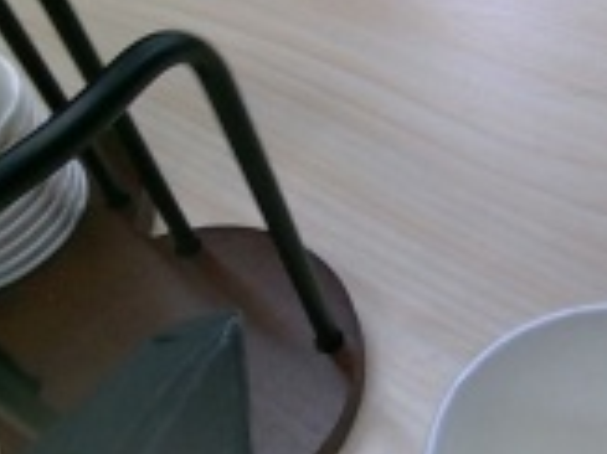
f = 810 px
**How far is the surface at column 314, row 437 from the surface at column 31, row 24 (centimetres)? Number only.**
26.7

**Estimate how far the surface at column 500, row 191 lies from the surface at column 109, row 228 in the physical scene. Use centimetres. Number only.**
13.2

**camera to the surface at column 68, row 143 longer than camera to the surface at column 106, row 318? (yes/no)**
No

